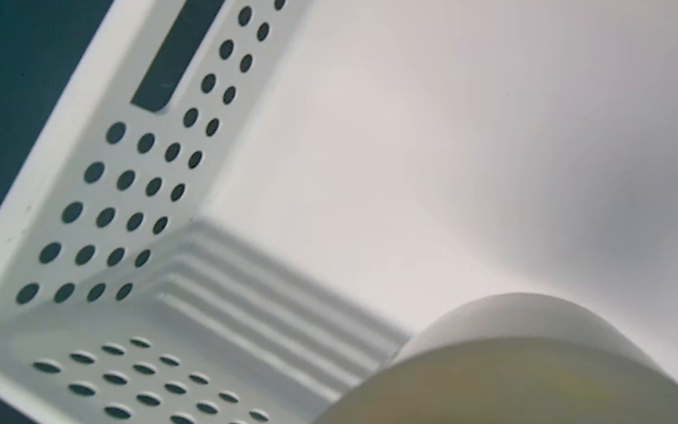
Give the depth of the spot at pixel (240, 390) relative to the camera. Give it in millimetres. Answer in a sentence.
Looking through the camera, the spot at pixel (240, 390) is about 262 millimetres away.
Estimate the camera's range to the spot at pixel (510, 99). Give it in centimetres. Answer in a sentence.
In camera coordinates, the spot at pixel (510, 99) has a depth of 25.4 centimetres.
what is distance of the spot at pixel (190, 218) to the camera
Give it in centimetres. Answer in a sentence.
The distance from the camera to the spot at pixel (190, 218) is 28.5 centimetres.
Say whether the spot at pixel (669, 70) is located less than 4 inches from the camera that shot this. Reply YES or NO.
NO.
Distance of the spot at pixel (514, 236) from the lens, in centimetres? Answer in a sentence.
From the viewpoint of this photo, the spot at pixel (514, 236) is 24.8 centimetres away.
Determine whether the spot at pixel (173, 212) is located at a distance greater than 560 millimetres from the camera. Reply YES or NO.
NO.
